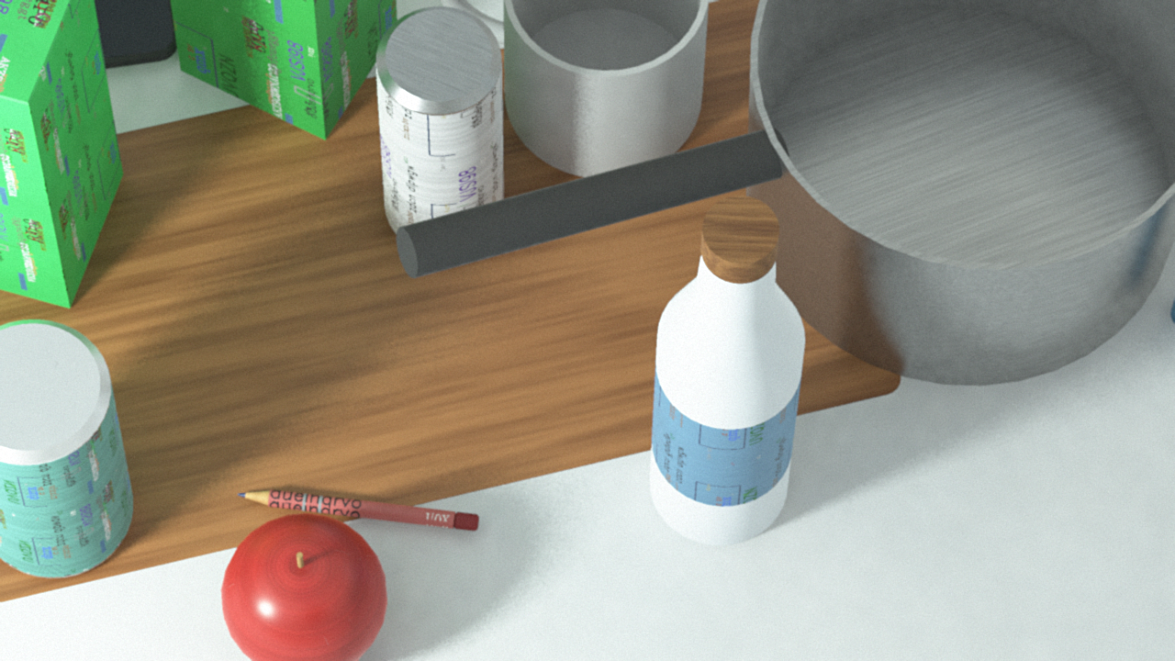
* **estimated 3D distance, the spot at (x=107, y=43) to the pen near (x=365, y=509):** 0.9 ft
* **estimated 3D distance, the can near (x=59, y=453) to the pot near (x=922, y=173):** 1.4 ft
* **estimated 3D distance, the spot at (x=439, y=186) to the spot at (x=787, y=285):** 0.5 ft
* **estimated 3D distance, the spot at (x=3, y=46) to the spot at (x=496, y=634):** 1.1 ft
* **estimated 3D distance, the spot at (x=260, y=78) to the spot at (x=721, y=486):** 1.0 ft
* **the pot near (x=922, y=173) range from camera:** 6.5 ft
* **the can near (x=59, y=453) z-depth:** 5.9 ft
* **the pen near (x=365, y=509) camera distance:** 6.3 ft
